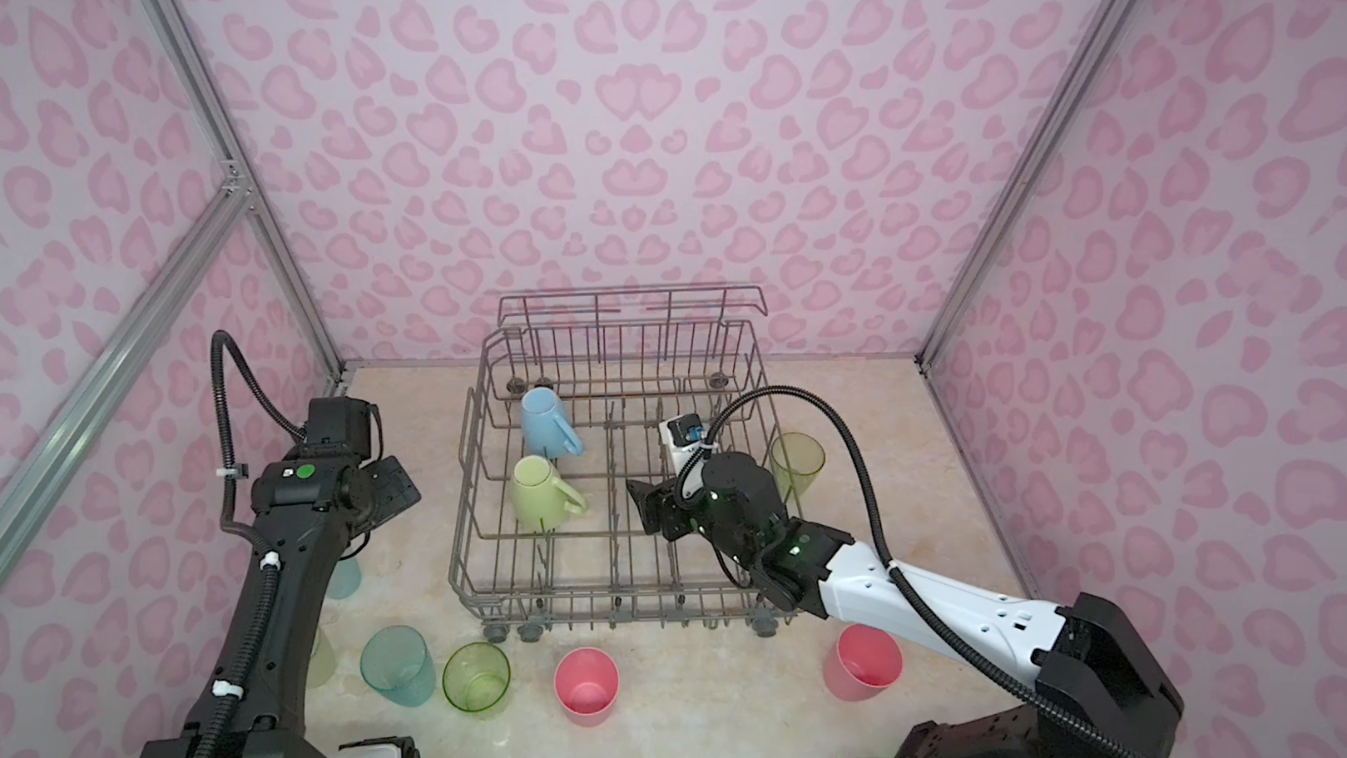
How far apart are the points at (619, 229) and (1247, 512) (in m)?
0.874
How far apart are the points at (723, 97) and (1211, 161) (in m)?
0.574
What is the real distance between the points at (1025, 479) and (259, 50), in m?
1.301
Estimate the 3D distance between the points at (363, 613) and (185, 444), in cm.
33.9
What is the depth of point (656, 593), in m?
0.891
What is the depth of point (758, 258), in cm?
109.4
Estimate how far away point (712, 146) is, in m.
0.947
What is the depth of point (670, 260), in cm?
109.3
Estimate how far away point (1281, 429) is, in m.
0.638
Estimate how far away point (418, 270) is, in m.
1.101
